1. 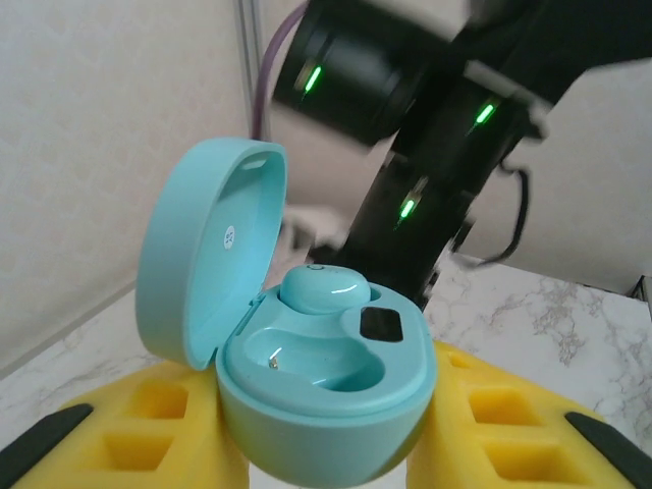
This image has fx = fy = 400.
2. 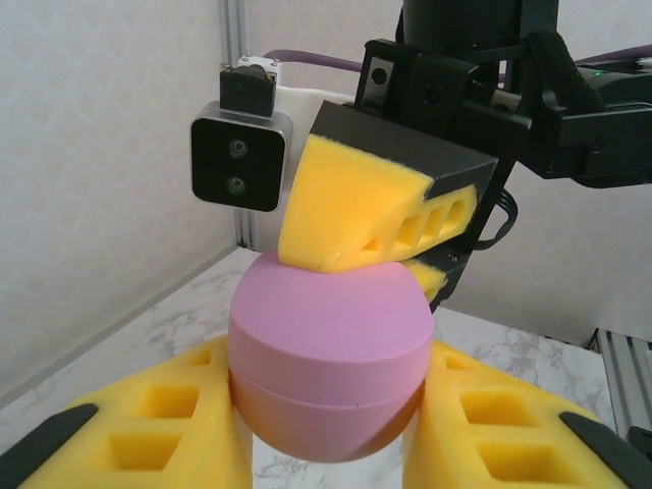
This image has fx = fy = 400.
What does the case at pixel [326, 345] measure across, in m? about 0.035 m
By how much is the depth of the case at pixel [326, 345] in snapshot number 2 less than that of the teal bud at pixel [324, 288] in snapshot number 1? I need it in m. 0.029 m
